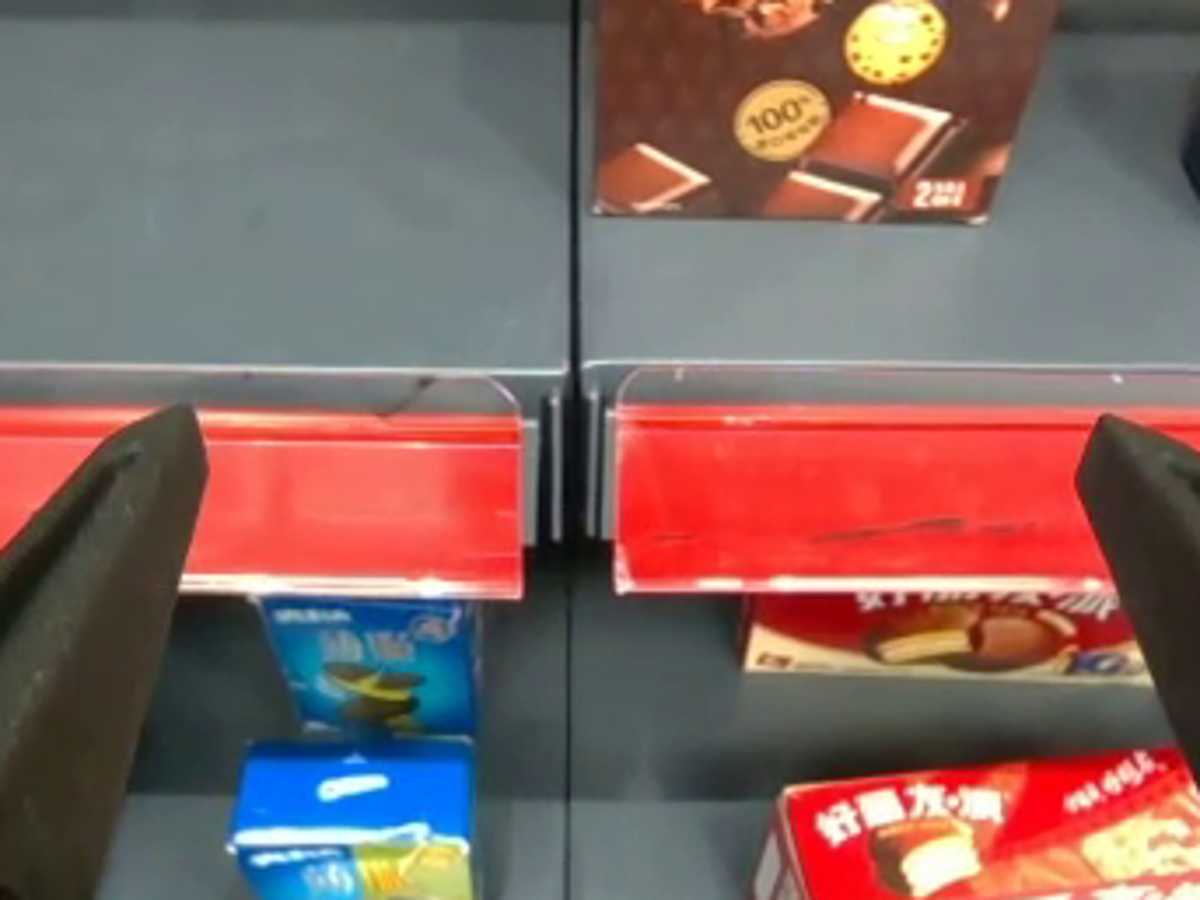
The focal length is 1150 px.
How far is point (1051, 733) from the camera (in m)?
0.646
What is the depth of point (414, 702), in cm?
60.0
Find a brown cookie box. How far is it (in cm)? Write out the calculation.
Pixel: (834, 29)
Endpoints: (586, 38), (1047, 38)
Size in the image = 1047 - 586 = 461 px
True size ~ 9.4 cm
Distance from the camera = focal length * true size / size in the image = 1150 * 9.4 / 461 = 23.4 cm
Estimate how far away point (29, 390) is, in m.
0.240
